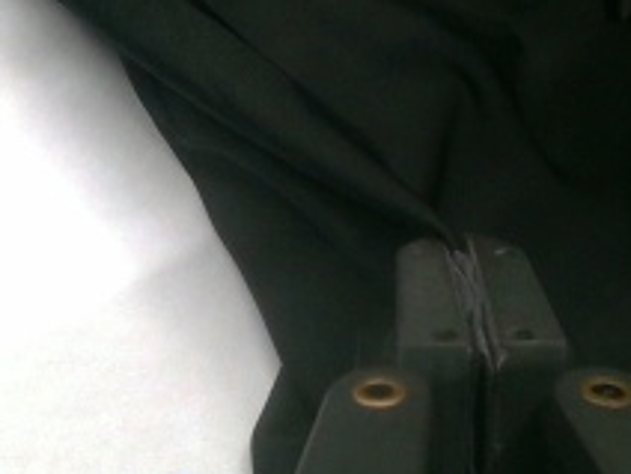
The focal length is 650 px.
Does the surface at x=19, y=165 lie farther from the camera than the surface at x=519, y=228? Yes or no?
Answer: no
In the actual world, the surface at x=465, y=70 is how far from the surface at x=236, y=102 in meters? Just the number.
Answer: 0.075
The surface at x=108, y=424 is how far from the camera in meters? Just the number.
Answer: 0.124
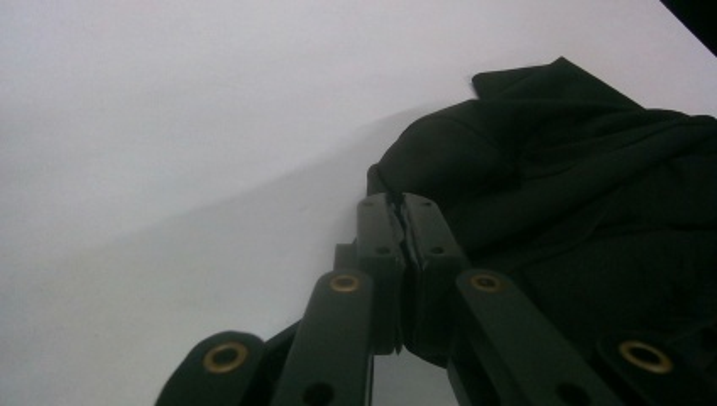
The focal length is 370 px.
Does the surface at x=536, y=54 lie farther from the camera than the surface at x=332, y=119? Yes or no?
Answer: yes
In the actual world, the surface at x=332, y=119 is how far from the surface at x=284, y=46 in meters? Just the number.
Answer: 0.052
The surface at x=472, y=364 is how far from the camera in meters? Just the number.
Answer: 0.067
